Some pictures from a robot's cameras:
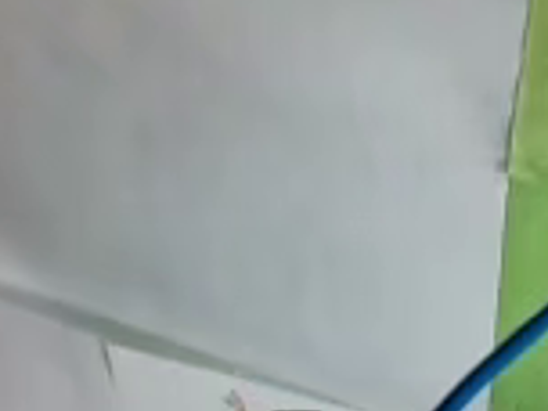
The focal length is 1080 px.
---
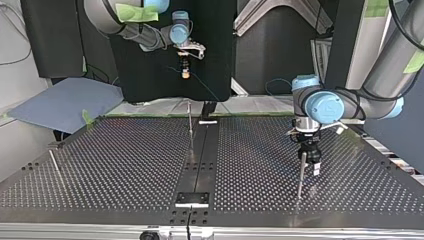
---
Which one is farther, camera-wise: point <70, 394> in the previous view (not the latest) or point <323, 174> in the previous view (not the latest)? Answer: Of point <70, 394> in the previous view (not the latest) and point <323, 174> in the previous view (not the latest), the one with the larger depth is point <70, 394> in the previous view (not the latest).
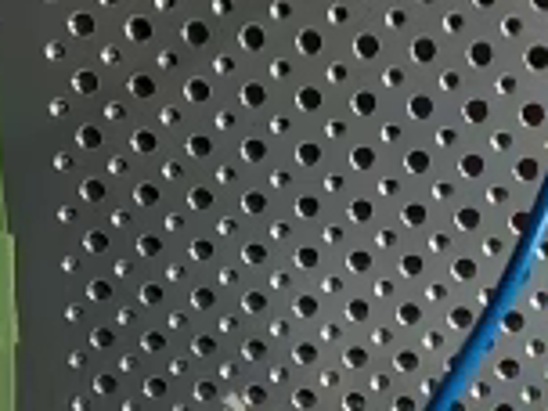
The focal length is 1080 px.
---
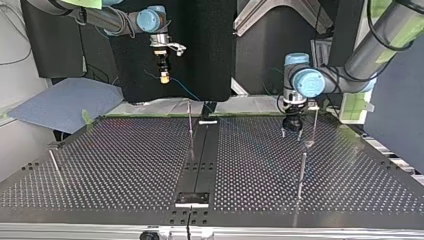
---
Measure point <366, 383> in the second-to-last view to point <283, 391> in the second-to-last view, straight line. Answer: Taking depth into account, point <366, 383> in the second-to-last view and point <283, 391> in the second-to-last view are 3.4 cm apart.
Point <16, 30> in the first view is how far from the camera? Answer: Point <16, 30> in the first view lies at roughly 47.6 cm from the camera.
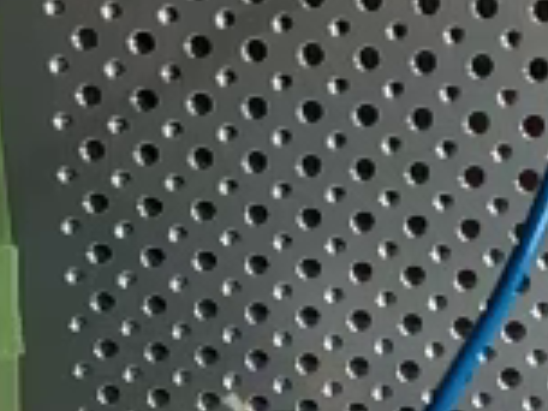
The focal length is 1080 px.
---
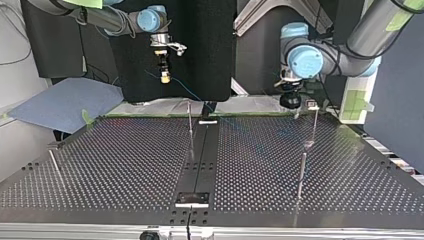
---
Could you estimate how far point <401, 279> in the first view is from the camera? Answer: Relative to the camera, point <401, 279> in the first view sits at a depth of 42.4 cm.
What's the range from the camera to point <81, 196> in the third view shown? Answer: Point <81, 196> in the third view shown appears at a camera distance of 42.3 cm.
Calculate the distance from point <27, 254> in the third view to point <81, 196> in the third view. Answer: The vector from point <27, 254> in the third view to point <81, 196> in the third view has a length of 3.3 cm.
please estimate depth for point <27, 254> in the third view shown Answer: Looking through the camera, point <27, 254> in the third view shown is about 43.3 cm away.
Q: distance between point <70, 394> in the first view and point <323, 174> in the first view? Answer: Measured in 3D, the distance from point <70, 394> in the first view to point <323, 174> in the first view is 18.3 cm.
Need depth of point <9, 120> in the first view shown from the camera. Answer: Point <9, 120> in the first view shown has a depth from the camera of 49.3 cm.
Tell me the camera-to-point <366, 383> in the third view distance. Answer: The distance from the camera to point <366, 383> in the third view is 42.4 cm.
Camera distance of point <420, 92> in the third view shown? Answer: The depth of point <420, 92> in the third view shown is 38.7 cm.
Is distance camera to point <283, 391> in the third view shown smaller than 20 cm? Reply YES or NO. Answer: NO.
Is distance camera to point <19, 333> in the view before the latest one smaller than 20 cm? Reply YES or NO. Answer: NO.
